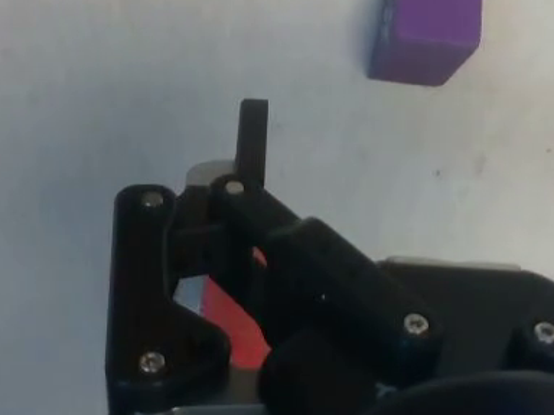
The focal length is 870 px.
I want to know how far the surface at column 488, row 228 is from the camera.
Somewhere near 0.371 metres.
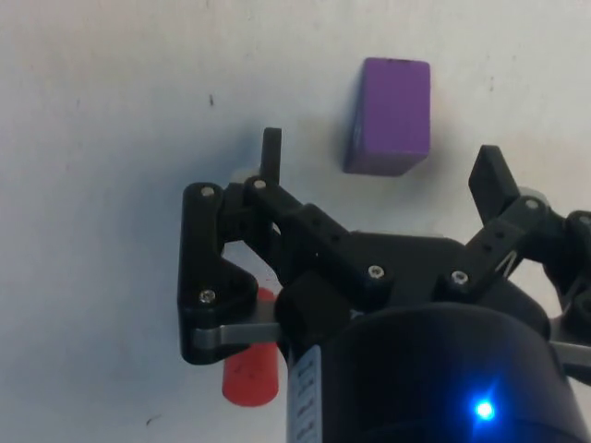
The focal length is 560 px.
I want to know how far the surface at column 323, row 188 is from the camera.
Somewhere near 0.281 metres.
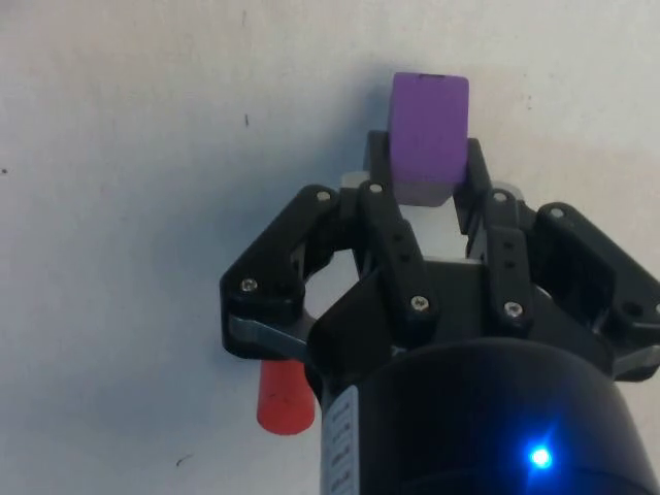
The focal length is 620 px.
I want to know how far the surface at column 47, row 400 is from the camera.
Somewhere near 0.376 metres.
